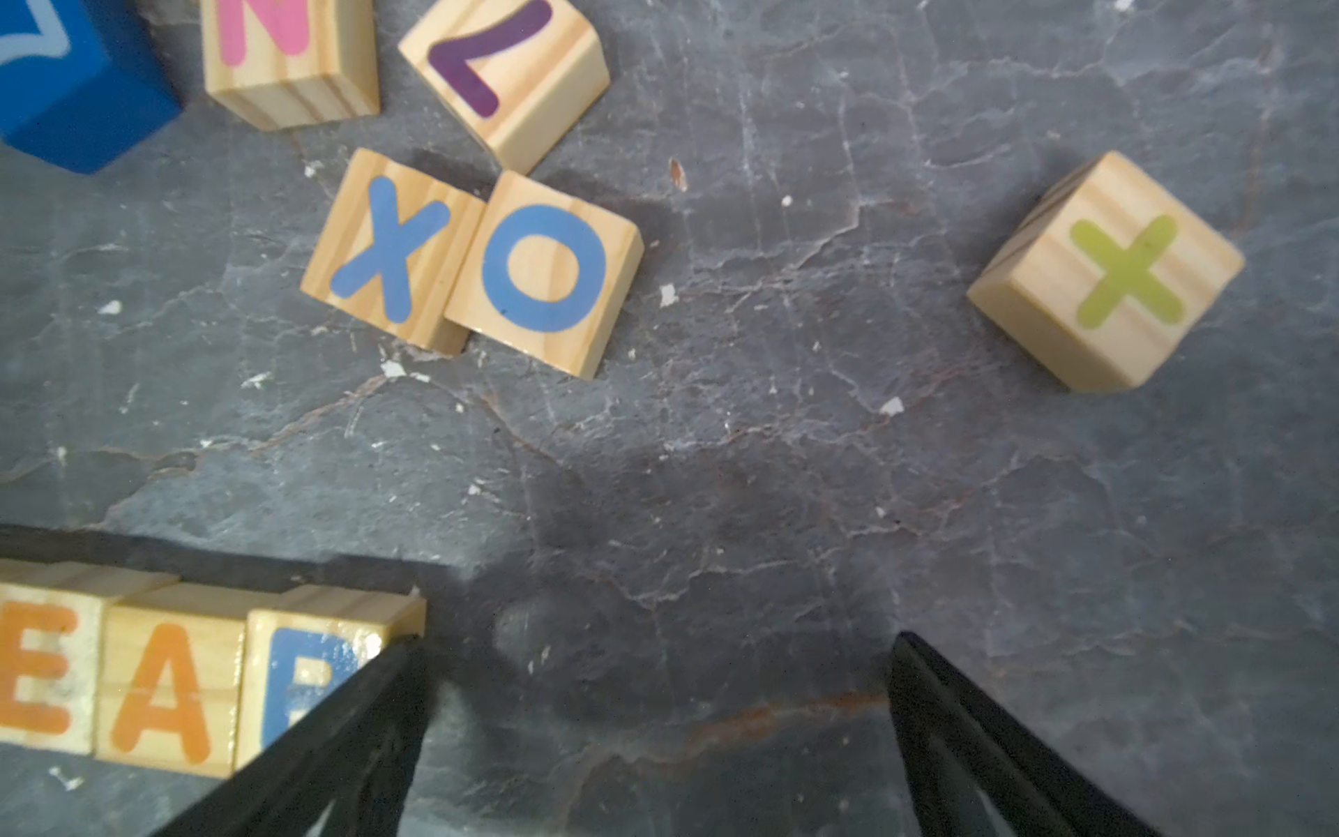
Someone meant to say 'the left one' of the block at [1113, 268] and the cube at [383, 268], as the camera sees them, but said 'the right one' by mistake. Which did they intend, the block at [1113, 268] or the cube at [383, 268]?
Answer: the cube
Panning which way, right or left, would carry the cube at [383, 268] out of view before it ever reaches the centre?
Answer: right
